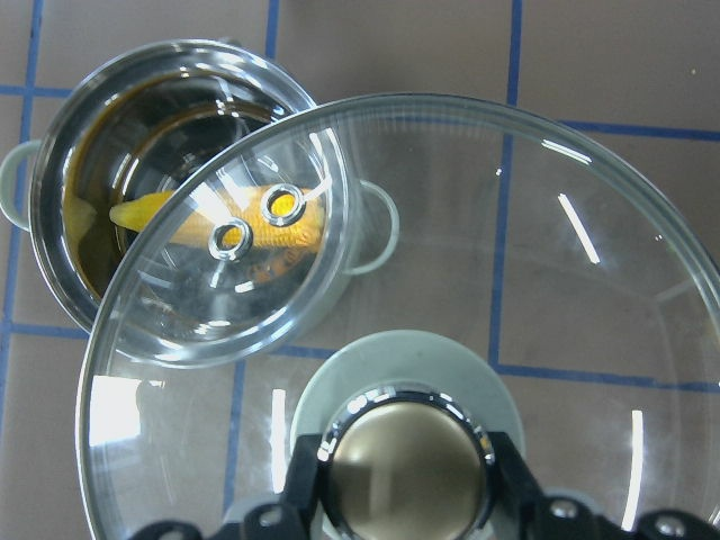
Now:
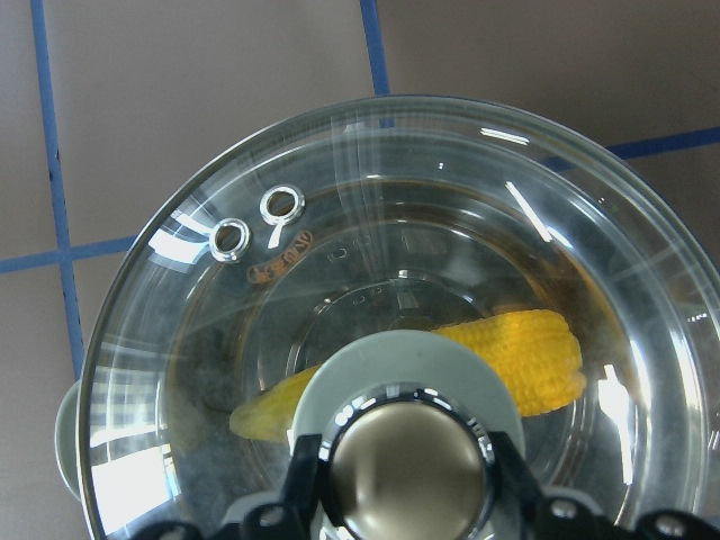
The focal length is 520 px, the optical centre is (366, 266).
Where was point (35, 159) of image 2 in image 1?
[23, 19]
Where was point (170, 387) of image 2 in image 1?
[74, 159]
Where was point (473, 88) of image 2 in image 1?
[329, 50]
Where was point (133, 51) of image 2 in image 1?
out of view
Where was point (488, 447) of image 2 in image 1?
moved
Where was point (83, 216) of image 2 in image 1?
[48, 67]
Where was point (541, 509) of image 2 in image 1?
on the gripper
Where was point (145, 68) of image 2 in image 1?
out of view
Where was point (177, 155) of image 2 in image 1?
[124, 43]
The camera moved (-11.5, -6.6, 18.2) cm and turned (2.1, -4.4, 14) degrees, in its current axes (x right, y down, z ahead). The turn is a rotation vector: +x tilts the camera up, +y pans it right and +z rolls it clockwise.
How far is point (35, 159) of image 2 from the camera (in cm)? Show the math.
In image 1: (23, 19)
Lens distortion: small
With the camera's turn undone = (23, 19) rotated by (-2.1, 4.4, -14) degrees = (38, 133)
Shift in y = 133 - 159 = -26 px
Pixels from centre = 133 - 266 = -133 px
Depth = (focal length * move down - pixels from centre * move ahead) / shift = (520 * (-6.6) - (-133) * 18.2) / (-26) = (-3432 - (-2420.6)) / (-26) = -1011.4 / (-26) = 38.9 cm
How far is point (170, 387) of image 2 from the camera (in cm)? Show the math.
In image 1: (74, 159)
Lens distortion: small
With the camera's turn undone = (74, 159) rotated by (-2.1, 4.4, -14) degrees = (111, 248)
Shift in y = 248 - 387 = -139 px
Pixels from centre = 248 - 266 = -18 px
Depth = (focal length * move down - pixels from centre * move ahead) / shift = (520 * (-6.6) - (-18) * 18.2) / (-139) = (-3432 - (-327.6)) / (-139) = -3104.4 / (-139) = 22.3 cm
